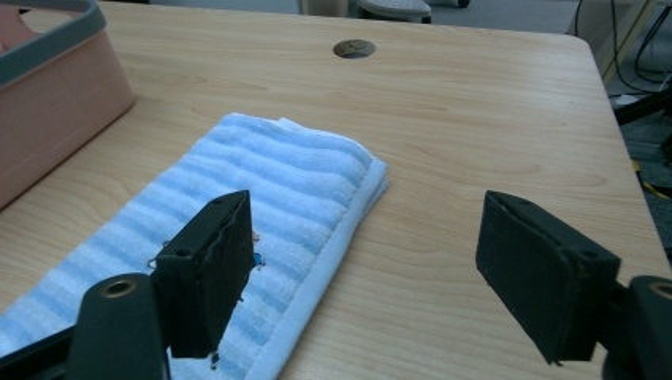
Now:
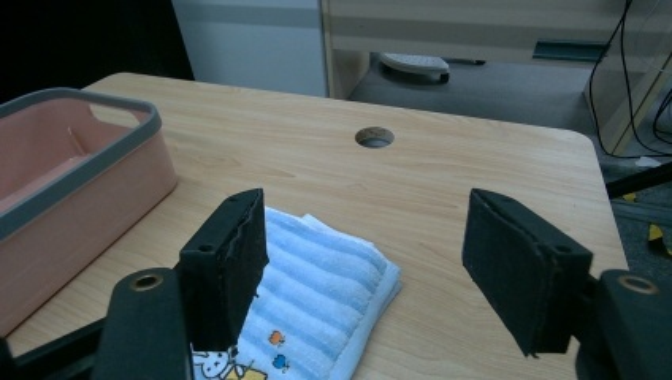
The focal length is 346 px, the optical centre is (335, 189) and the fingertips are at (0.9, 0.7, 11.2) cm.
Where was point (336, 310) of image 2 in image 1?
[317, 205]
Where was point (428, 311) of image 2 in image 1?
[419, 206]
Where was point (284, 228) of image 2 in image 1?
[256, 132]
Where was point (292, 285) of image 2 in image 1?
[266, 186]
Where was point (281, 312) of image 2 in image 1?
[255, 212]
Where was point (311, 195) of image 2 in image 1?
[286, 105]
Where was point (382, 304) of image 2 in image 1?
[368, 200]
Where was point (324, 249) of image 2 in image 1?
[301, 148]
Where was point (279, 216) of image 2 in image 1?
[250, 120]
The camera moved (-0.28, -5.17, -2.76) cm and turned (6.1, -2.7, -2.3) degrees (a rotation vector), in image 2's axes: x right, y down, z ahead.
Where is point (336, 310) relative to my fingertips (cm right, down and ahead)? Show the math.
In image 1: (317, 205)
Lens distortion: small
Without the rotation = (317, 205) rotated by (-6.1, 2.7, 2.3) degrees = (332, 242)
Shift in y = 242 - 310 = -68 px
Pixels from centre = 242 - 189 = 53 px
Depth = (focal length * move down - pixels from centre * move ahead) / shift = (346 * (-5.17) - 53 * (-2.76)) / (-68) = (-1788.82 - (-146.28)) / (-68) = -1642.54 / (-68) = 24.2 cm
Right of the camera = (x - centre x) * depth / focal length = (336 - 335) * 24.2 / 346 = 0.1 cm
Down from the camera = (y - centre y) * depth / focal length = (310 - 189) * 24.2 / 346 = 8.5 cm
Offset = (right, down, depth) - fingertips = (0.1, 8.5, 24.2) - (0.9, 0.7, 11.2) = (-0.8, 7.8, 13.0) cm
Between the fingers? no
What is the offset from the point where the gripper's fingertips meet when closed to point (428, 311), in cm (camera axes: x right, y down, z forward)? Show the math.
In image 1: (419, 206)
Lens distortion: small
Without the rotation = (419, 206) rotated by (-6.1, 2.7, 2.3) degrees = (436, 248)
Shift in y = 248 - 311 = -63 px
Pixels from centre = 248 - 189 = 59 px
Depth = (focal length * move down - pixels from centre * move ahead) / shift = (346 * (-5.17) - 59 * (-2.76)) / (-63) = (-1788.82 - (-162.84)) / (-63) = -1625.98 / (-63) = 25.8 cm
Right of the camera = (x - centre x) * depth / focal length = (428 - 335) * 25.8 / 346 = 6.9 cm
Down from the camera = (y - centre y) * depth / focal length = (311 - 189) * 25.8 / 346 = 9.1 cm
Offset = (right, down, depth) - fingertips = (6.9, 9.1, 25.8) - (0.9, 0.7, 11.2) = (6.0, 8.4, 14.6) cm
Between the fingers? no
